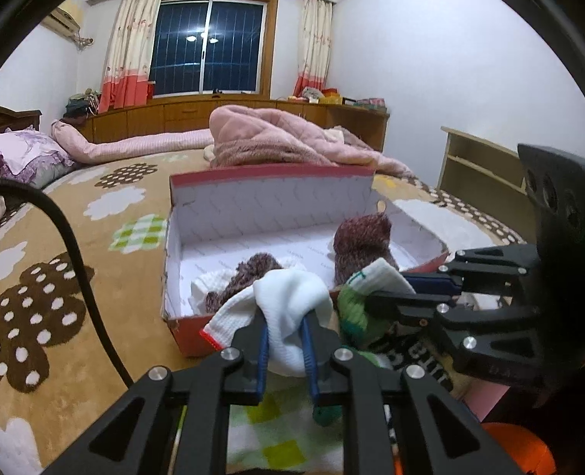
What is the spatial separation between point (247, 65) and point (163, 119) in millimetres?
1308

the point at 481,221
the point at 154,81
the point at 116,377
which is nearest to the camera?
the point at 116,377

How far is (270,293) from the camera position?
4.13 inches

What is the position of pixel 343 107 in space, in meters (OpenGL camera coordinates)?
(0.490, 1.219, -1.936)

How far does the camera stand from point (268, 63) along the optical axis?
7.391ft

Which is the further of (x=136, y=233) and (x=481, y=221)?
(x=481, y=221)

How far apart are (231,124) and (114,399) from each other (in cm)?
57.7

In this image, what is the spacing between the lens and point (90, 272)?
0.208 meters

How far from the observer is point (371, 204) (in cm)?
34.3

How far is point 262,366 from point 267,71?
3026 millimetres

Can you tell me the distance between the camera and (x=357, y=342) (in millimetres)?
137

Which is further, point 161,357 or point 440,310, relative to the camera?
point 161,357

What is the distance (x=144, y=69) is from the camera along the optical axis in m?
1.593

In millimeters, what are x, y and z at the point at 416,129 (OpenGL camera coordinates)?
(1017, 890, -1582)

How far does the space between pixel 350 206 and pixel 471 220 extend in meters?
0.371

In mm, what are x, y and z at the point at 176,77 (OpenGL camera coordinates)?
(-1303, 1880, -2014)

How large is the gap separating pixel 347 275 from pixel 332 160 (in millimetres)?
546

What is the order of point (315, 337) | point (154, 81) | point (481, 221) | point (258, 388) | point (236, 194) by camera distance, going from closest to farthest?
point (258, 388), point (315, 337), point (236, 194), point (481, 221), point (154, 81)

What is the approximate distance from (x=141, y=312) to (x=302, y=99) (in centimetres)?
259.8

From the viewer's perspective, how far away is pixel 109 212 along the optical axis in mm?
360

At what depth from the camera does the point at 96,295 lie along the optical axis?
0.585 feet

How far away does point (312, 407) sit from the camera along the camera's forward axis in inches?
4.83

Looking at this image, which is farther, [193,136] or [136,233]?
[193,136]
